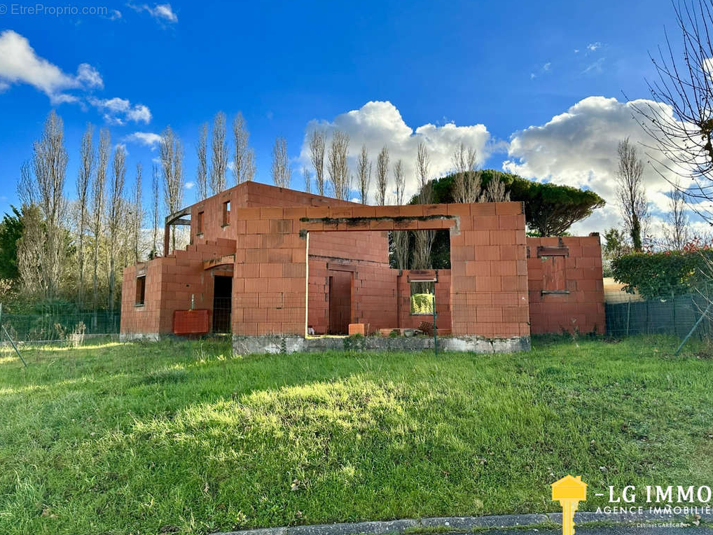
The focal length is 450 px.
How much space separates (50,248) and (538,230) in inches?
1072

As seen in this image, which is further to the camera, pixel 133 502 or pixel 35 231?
pixel 35 231

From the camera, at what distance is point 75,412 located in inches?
257

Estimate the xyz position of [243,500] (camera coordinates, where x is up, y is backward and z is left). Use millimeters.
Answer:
(-2151, -4207, 1044)

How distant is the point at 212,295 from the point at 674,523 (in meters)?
16.2

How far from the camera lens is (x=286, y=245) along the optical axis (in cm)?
1101

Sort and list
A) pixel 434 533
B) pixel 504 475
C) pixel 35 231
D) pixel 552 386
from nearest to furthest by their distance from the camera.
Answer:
pixel 434 533 < pixel 504 475 < pixel 552 386 < pixel 35 231

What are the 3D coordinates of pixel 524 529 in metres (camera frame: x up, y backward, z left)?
(-2.18, -3.78, -1.40)

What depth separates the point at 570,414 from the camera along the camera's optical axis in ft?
18.7

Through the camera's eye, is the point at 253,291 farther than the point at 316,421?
Yes

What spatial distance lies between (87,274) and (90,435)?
25567mm

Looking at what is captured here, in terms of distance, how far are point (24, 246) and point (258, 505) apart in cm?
2706

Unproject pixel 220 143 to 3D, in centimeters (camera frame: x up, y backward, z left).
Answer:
(841, -3069, 916)

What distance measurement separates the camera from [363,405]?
6.12m

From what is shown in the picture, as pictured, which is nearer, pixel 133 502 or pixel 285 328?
pixel 133 502

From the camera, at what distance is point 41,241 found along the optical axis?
24.9m

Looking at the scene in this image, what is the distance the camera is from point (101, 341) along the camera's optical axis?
18.6 meters

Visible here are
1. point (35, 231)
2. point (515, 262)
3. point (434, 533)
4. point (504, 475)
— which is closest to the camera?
point (434, 533)

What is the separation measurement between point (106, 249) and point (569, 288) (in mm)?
27194

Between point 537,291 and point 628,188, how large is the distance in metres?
13.9

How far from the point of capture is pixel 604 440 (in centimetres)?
506

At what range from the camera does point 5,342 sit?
1656 cm

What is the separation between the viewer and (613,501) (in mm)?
4100
